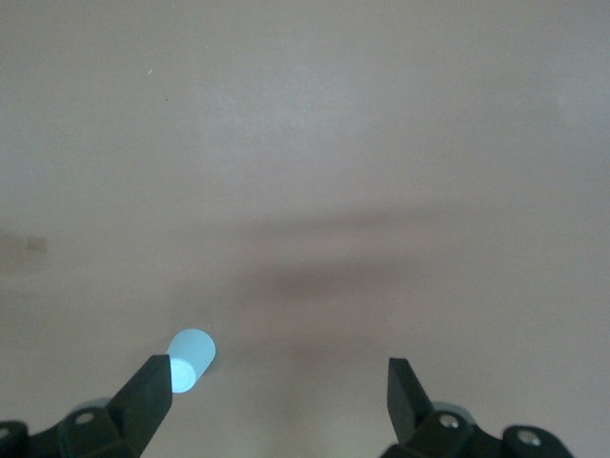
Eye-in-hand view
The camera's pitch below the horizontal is 79°.
